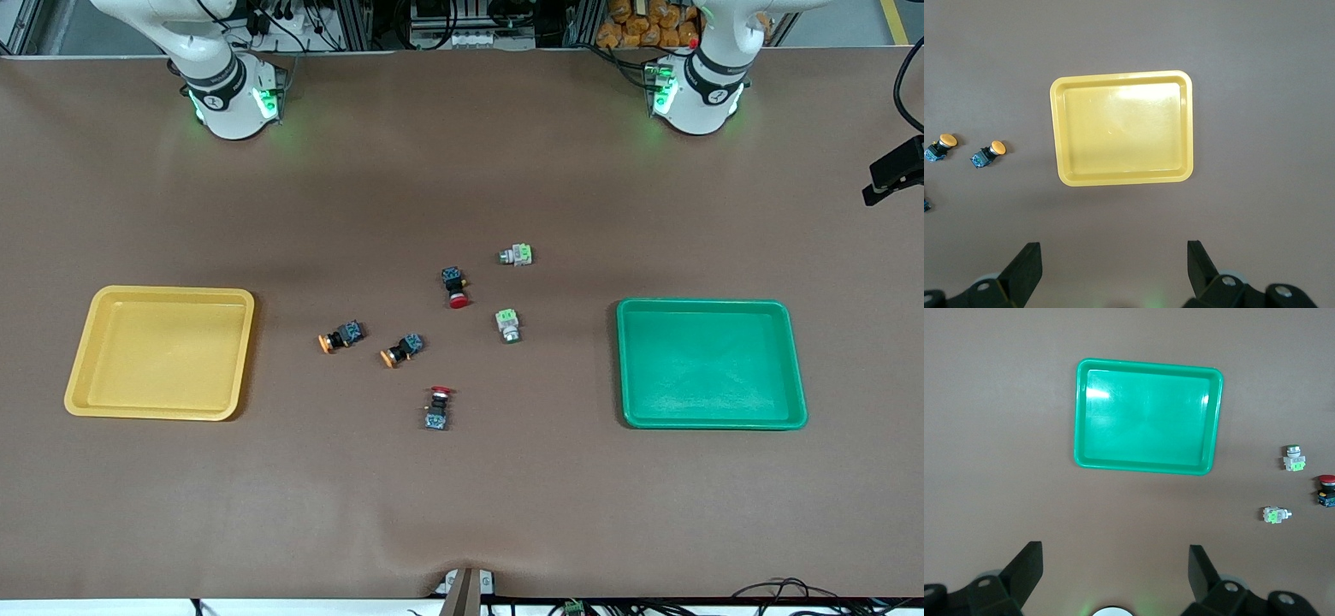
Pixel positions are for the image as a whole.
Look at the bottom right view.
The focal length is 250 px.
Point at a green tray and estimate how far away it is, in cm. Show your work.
Position in the image: (1149, 417)
Edge pixels: (1076, 412), (1217, 422)
Size in pixels = √((1217 − 1076)² + (422 − 412)²) = 141 px
Physical size ≈ 33.4 cm
Distance from the camera = focal length × physical size ÷ size in pixels = 250 × 33.4 ÷ 141 = 59.2 cm
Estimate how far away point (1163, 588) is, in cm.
70.4
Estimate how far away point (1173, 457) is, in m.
0.626
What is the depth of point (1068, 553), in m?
0.674
